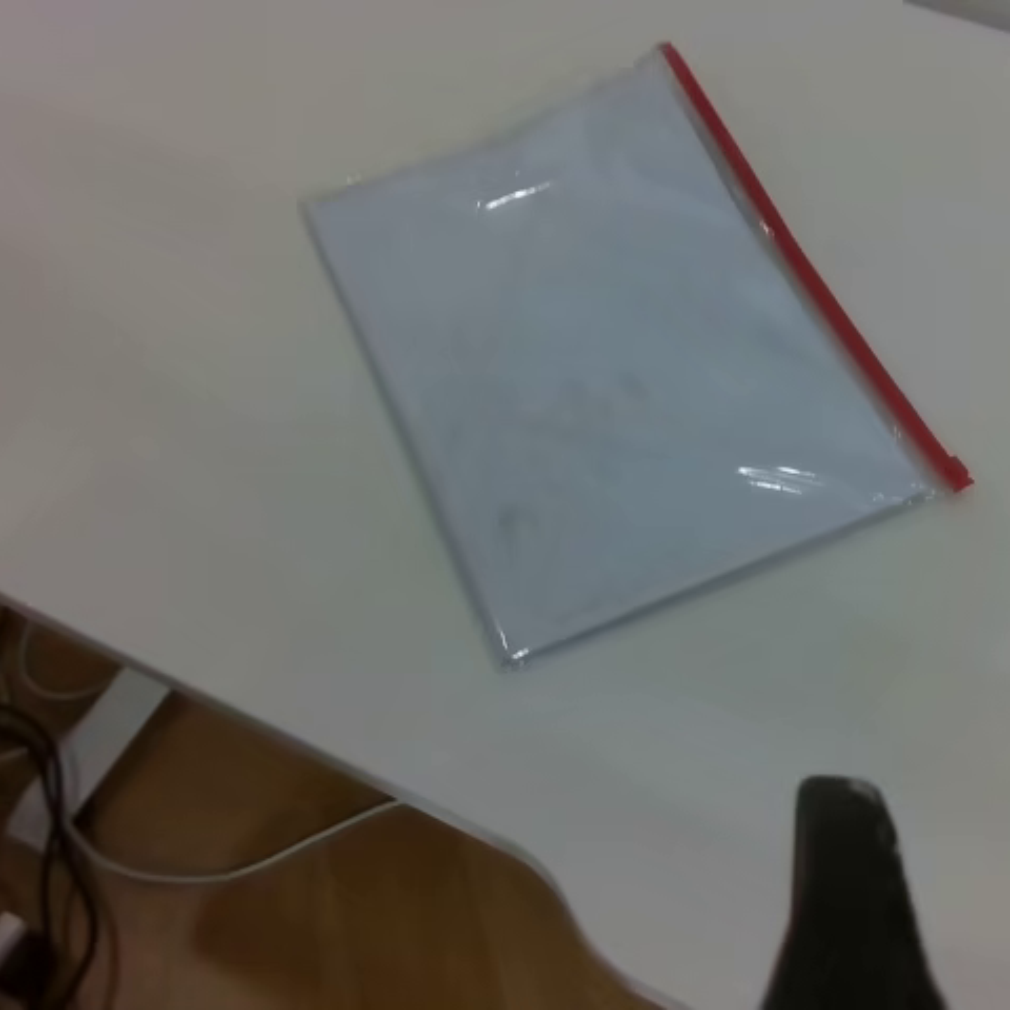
**Hey, how wide's the bag at 611,358?**
23 cm

**What's the depth to the bag at 611,358?**
64 cm

